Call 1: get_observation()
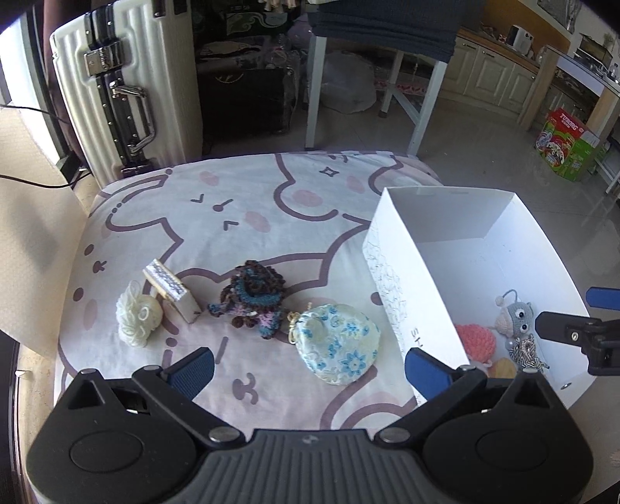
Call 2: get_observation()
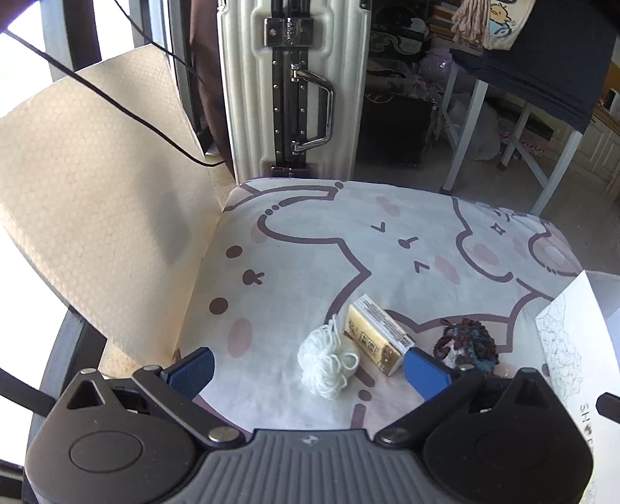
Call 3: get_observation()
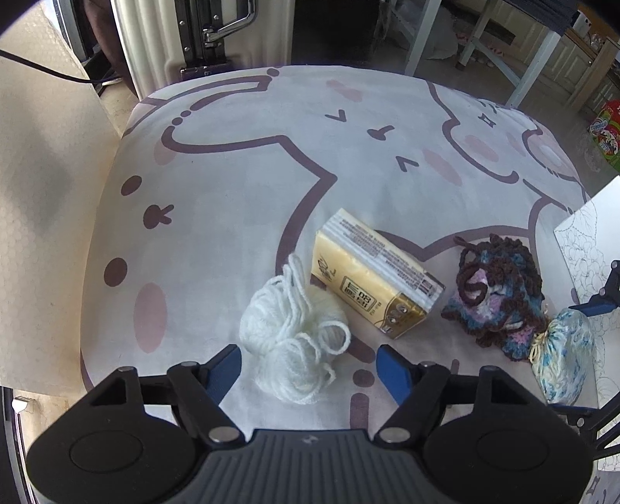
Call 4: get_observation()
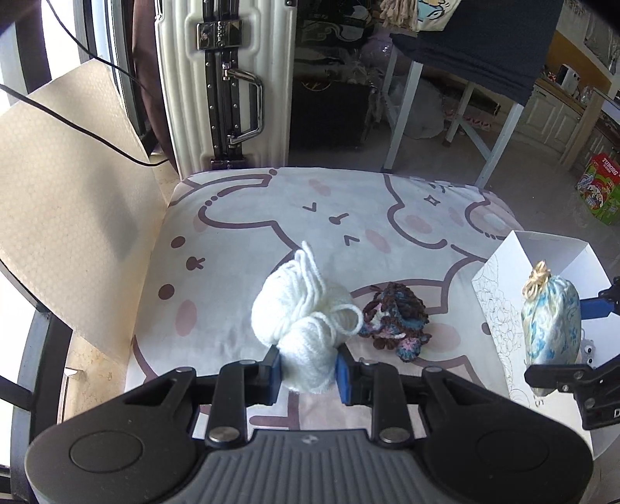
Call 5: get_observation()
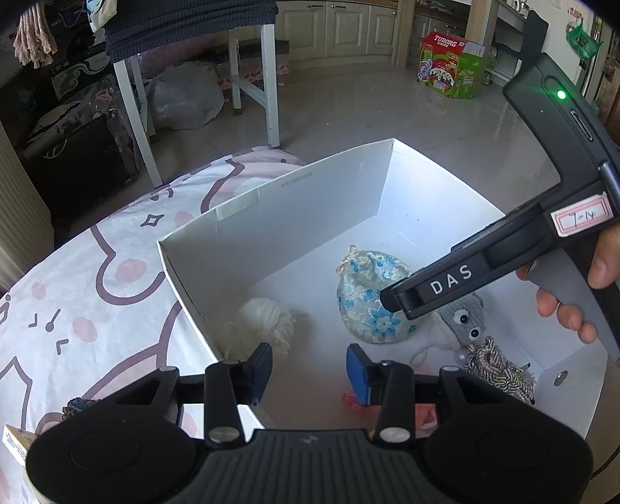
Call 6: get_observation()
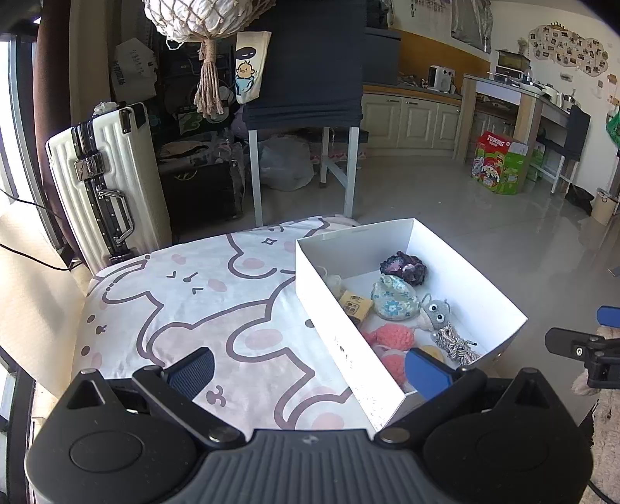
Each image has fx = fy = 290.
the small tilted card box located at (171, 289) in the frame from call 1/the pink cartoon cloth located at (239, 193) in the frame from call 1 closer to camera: the small tilted card box
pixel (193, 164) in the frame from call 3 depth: 23 centimetres
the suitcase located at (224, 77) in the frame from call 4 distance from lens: 36 centimetres
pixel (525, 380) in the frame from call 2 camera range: 7 centimetres
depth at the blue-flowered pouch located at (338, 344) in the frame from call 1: 31 centimetres
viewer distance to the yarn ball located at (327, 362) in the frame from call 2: 25 centimetres
